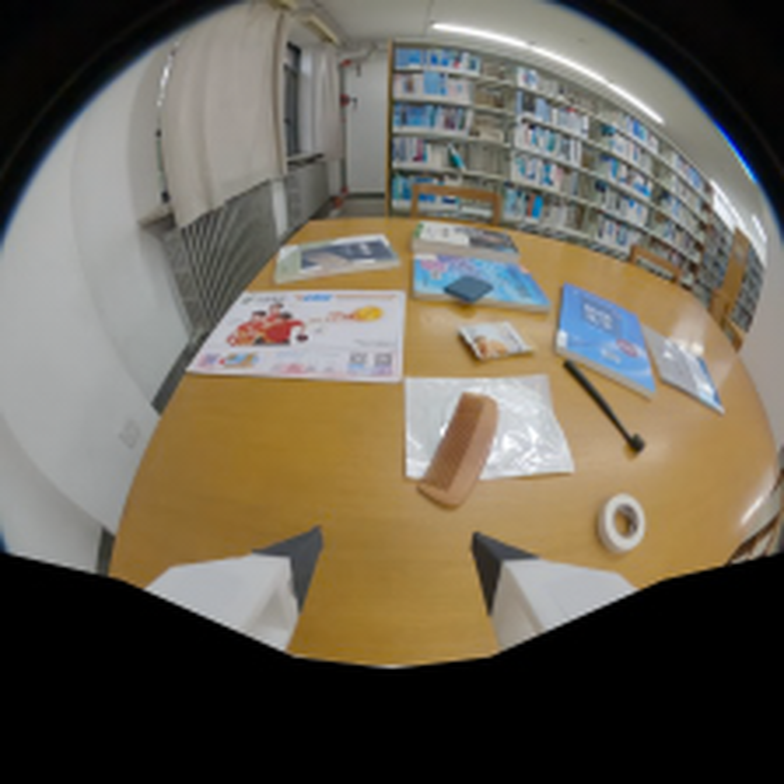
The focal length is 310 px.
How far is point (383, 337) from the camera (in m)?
0.42
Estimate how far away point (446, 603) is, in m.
0.20
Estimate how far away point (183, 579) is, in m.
0.06
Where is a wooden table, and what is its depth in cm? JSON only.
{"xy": [264, 491], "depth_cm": 26.6}
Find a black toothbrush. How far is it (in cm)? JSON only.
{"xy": [603, 407], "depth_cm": 33.8}
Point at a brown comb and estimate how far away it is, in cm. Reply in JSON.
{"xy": [460, 453], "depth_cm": 29.5}
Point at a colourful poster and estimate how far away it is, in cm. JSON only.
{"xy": [299, 337], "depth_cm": 42.6}
